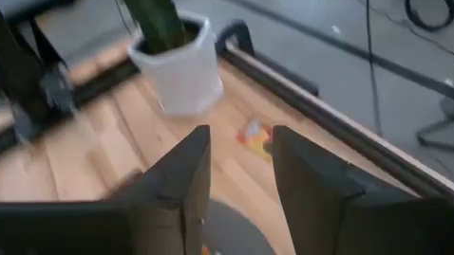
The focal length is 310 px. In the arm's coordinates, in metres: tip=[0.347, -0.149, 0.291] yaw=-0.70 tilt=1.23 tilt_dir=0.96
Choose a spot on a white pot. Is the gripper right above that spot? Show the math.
White pot: pixel (180, 70)
Where the gripper would land: below the picture
Gap right in the picture ~ -0.114 m
Gap up in the picture ~ 0.311 m
Picture right, in the arm's axes = (cos(yaw), sin(yaw)) = (cos(-0.70), sin(-0.70)) = (0.765, -0.644)
Picture up, in the arm's axes = (-sin(yaw), cos(yaw)) = (0.644, 0.765)
Move = gap right * picture right + gap up * picture up = -0.114 * (0.765, -0.644) + 0.311 * (0.644, 0.765) = (0.113, 0.311) m
Target = tip + move = (0.347, -0.149) + (0.113, 0.311) = (0.460, 0.162) m
Distance to move = sqrt(0.113**2 + 0.311**2) = 0.331 m
Lined up (within 0.02 m)? 0.331 >= 0.02, so no
